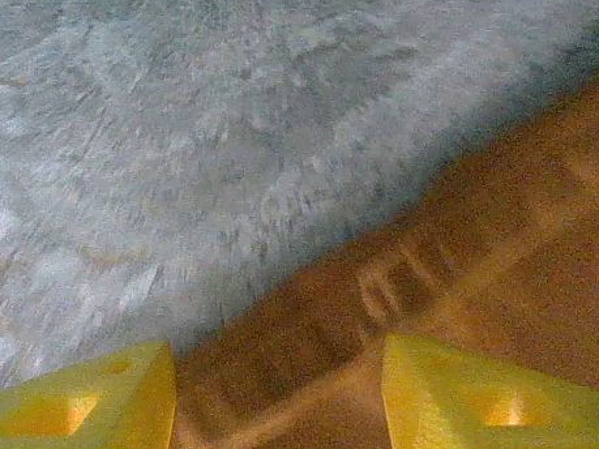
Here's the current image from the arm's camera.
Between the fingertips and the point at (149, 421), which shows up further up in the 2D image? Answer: The fingertips
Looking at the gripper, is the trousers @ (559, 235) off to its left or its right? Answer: Right
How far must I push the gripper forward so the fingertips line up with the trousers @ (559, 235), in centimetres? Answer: 1.7 cm
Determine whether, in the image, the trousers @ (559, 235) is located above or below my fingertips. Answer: Above
